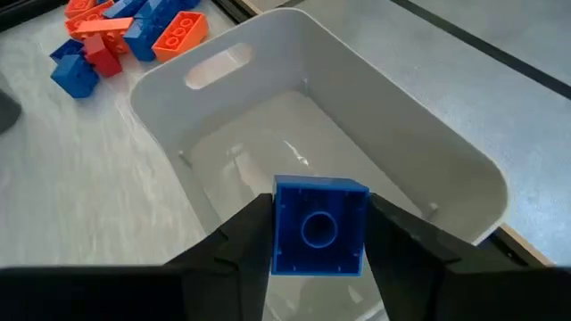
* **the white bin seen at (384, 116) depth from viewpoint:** 185 mm
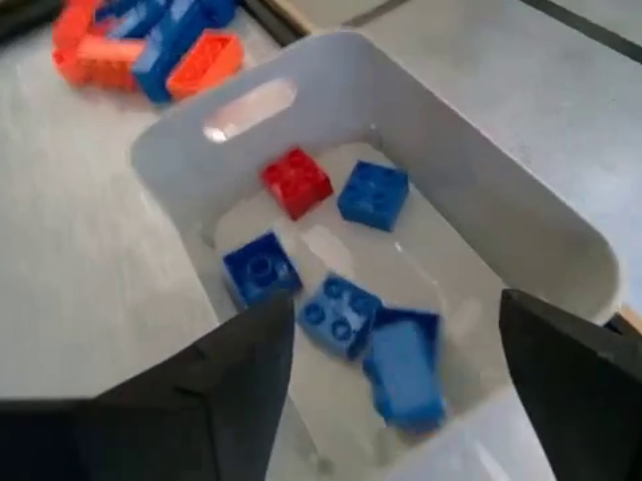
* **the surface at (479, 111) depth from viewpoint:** 1354 mm
